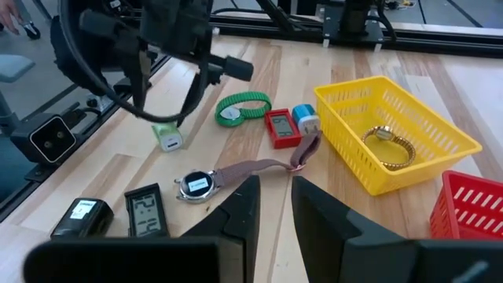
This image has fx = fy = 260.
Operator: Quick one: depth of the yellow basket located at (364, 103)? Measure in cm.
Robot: 36.0 cm
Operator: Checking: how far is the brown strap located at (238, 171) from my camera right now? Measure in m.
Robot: 0.285 m
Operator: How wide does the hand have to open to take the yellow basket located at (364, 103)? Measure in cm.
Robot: 11.8 cm
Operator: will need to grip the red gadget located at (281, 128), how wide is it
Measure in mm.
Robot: 37 mm
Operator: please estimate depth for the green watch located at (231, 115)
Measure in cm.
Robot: 36.2 cm
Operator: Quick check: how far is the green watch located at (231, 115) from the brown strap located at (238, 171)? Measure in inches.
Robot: 4.2 in
